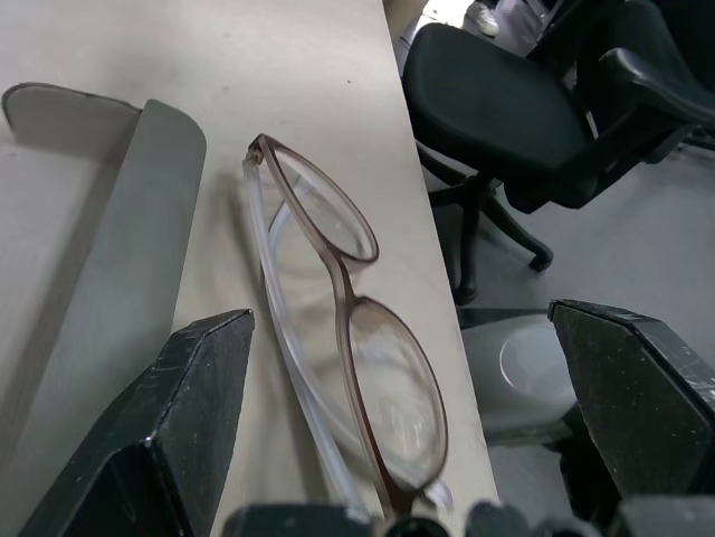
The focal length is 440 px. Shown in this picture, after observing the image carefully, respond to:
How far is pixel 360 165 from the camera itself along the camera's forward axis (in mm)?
186

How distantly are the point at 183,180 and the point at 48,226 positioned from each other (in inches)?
1.66

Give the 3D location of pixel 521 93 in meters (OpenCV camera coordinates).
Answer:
(0.349, -0.380, 0.927)

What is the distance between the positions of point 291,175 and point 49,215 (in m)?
0.08

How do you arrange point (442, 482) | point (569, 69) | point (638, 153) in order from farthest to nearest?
point (569, 69) → point (638, 153) → point (442, 482)

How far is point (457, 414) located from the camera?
0.13m

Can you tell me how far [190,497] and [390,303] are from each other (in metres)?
0.09

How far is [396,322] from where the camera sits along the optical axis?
5.45 inches

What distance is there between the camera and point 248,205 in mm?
155

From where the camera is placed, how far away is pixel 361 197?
17.4cm

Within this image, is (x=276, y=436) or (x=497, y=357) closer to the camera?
(x=276, y=436)

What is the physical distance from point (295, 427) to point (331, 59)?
18.8 cm

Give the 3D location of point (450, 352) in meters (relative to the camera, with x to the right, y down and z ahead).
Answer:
(0.030, 0.026, 0.143)

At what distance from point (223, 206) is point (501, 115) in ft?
2.70

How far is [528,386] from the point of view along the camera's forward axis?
0.28 meters

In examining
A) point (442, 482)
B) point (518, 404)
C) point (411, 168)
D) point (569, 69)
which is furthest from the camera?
point (569, 69)

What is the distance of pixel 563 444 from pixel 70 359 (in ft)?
0.98

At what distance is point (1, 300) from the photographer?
0.11 metres

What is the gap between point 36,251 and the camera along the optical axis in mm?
121

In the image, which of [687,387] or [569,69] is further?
[569,69]

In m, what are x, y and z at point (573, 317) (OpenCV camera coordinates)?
(0.048, 0.010, 0.096)

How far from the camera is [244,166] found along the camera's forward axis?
0.16 metres
